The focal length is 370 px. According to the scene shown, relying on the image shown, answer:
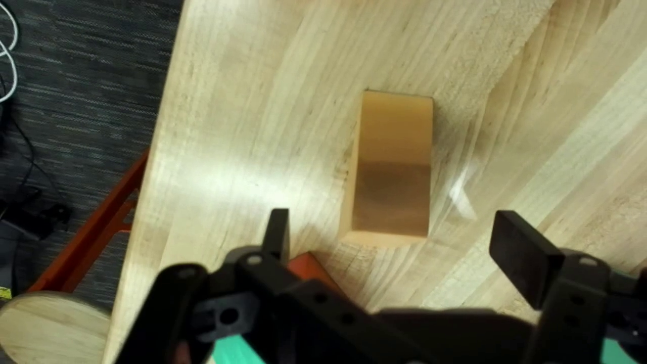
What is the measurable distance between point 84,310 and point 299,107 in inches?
30.89

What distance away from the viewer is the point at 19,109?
3.898ft

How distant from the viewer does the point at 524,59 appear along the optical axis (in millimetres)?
184

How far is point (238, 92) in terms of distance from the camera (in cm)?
19.9

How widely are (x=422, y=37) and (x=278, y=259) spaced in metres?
0.13

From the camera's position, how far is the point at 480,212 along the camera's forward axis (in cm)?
22.9

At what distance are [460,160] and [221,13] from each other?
0.15 m

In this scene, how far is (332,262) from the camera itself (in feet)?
0.84

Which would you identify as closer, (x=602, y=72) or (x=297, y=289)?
(x=297, y=289)

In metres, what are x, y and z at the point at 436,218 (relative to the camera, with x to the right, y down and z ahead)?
(0.071, 0.023, 0.233)

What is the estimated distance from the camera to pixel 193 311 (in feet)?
0.31

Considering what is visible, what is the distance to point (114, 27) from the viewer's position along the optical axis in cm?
105.0

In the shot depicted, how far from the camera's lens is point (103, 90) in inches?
45.45

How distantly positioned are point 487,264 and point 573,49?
140 millimetres

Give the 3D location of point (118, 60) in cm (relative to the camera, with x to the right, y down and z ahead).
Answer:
(-61.1, -36.1, 110.3)

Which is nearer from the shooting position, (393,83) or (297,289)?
(297,289)

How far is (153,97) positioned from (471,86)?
117.2 cm

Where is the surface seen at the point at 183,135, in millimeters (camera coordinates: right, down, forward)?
(-81, -27, 214)

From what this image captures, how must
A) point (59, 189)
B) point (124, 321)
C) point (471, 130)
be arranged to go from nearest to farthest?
1. point (471, 130)
2. point (124, 321)
3. point (59, 189)

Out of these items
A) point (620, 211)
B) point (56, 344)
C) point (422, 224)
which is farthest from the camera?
point (56, 344)

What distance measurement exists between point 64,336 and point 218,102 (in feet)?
2.83

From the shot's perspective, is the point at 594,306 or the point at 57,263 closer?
the point at 594,306

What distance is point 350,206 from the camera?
0.19 m
